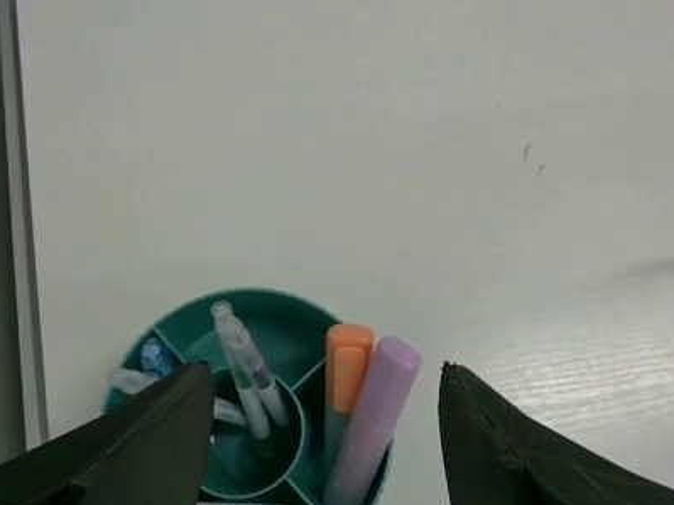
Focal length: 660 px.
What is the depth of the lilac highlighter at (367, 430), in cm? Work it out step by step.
Physical size ≈ 2.1 cm
Edge pixels: (349, 423), (390, 439)
Apparent size = √((390 − 349)² + (439 − 423)²) = 44 px
Distance from the camera = focal length × physical size / apparent size = 660 × 2.1 / 44 = 31.5 cm
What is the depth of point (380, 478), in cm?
33.2
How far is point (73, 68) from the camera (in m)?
0.484
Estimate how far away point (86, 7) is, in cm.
49.5
